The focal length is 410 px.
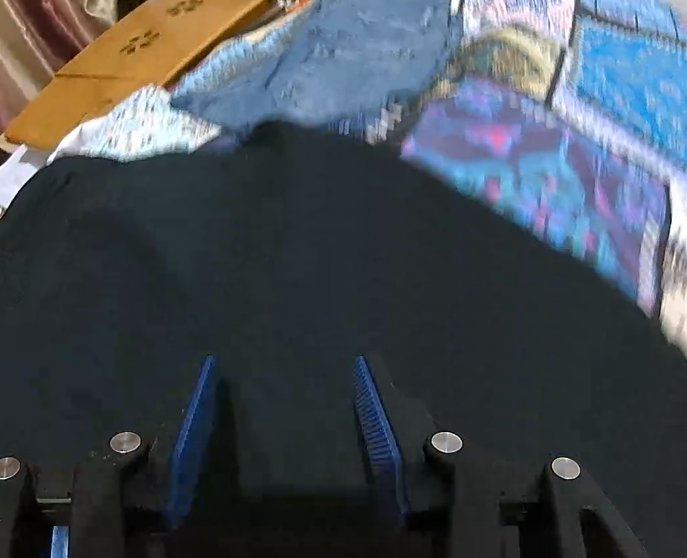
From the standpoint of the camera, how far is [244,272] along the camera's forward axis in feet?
0.557

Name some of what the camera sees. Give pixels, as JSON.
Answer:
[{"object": "patchwork quilt", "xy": [658, 91]}]

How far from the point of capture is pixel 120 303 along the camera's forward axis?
16.5cm

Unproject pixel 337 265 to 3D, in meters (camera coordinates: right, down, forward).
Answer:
(-0.002, -0.006, 0.170)

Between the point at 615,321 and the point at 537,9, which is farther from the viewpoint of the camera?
the point at 537,9

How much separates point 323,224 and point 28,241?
21.2cm

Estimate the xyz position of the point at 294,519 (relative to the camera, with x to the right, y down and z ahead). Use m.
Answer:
(-0.013, 0.075, 0.110)

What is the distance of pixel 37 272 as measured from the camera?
19.1cm

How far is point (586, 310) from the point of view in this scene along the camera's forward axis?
6.35 inches

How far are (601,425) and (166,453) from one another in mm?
153

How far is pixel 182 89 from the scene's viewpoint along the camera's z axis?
40.3 centimetres

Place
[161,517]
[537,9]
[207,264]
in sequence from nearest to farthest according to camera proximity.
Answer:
[161,517]
[207,264]
[537,9]

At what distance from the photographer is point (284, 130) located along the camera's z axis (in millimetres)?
222

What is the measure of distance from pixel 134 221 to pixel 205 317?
0.081 metres

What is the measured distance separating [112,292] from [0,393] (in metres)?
0.080

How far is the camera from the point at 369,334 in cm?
15.2

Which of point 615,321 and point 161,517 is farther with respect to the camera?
point 615,321

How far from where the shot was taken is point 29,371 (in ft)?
0.480
